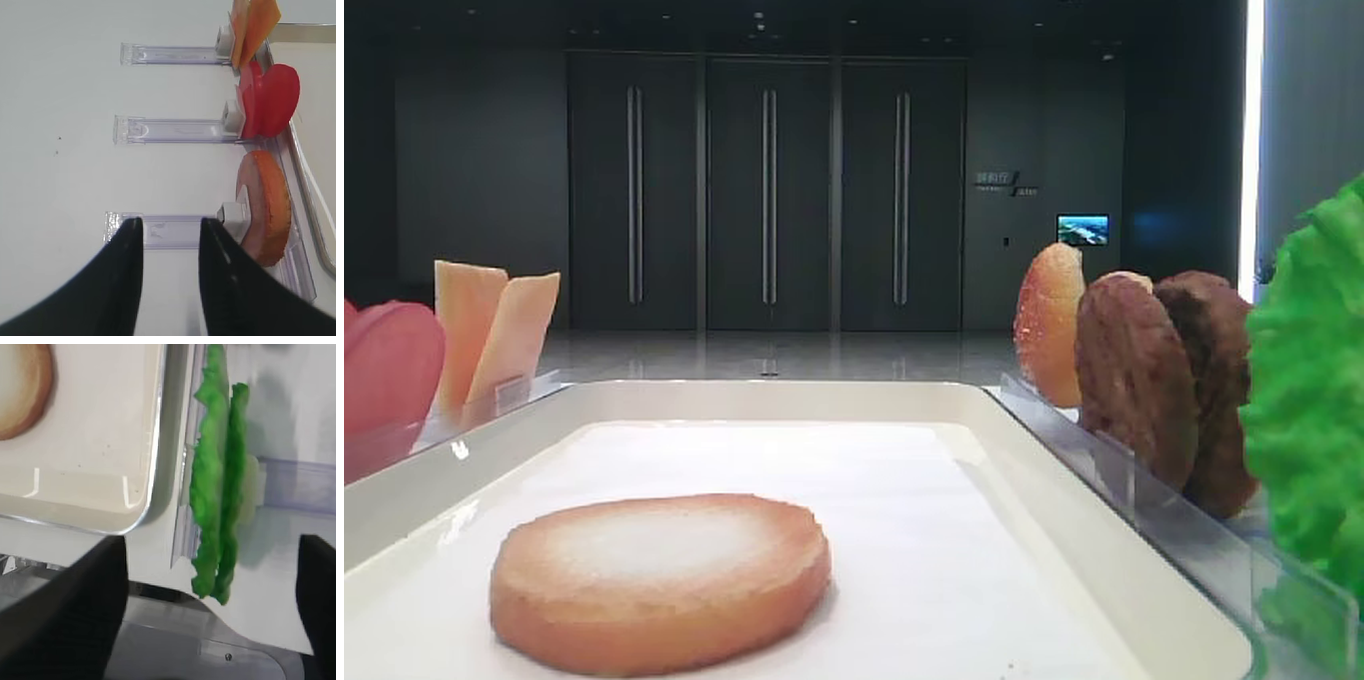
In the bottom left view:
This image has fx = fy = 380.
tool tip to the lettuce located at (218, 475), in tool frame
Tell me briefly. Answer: About 0.3 cm to the right, 2.0 cm up and 2.5 cm forward.
